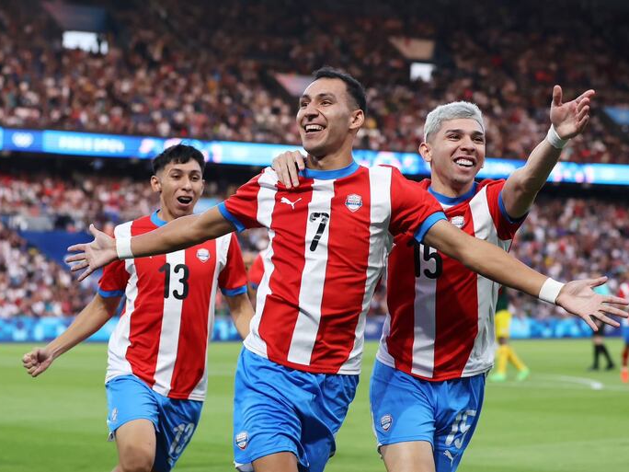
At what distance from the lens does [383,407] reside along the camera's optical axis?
1210 cm

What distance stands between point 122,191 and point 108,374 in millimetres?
64419

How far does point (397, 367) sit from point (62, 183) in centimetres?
6607

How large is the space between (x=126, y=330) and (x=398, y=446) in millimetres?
3505

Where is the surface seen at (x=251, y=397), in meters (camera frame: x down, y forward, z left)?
(0.78, 11.02, 0.31)

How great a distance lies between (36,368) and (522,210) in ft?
13.3

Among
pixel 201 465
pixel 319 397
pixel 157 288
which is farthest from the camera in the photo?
pixel 201 465

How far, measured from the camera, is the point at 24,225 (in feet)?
237

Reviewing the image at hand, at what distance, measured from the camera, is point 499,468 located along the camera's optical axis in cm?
2197

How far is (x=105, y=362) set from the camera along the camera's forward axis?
51744 mm

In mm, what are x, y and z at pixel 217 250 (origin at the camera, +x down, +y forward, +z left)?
(99, 15257, 655)

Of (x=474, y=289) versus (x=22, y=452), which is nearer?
(x=474, y=289)

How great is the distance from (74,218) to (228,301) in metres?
58.5

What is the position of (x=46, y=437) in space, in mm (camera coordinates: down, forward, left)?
(2319, 26012, 3087)

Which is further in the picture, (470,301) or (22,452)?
(22,452)

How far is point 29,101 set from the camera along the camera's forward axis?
74551 millimetres

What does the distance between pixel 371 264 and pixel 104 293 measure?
173 inches

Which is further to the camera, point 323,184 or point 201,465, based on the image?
point 201,465

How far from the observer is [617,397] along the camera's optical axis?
36.9m

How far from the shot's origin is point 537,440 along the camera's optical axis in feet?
86.0

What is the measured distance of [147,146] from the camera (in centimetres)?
7699

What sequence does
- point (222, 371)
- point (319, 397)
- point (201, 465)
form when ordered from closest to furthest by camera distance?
point (319, 397)
point (201, 465)
point (222, 371)

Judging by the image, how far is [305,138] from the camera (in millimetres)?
11289
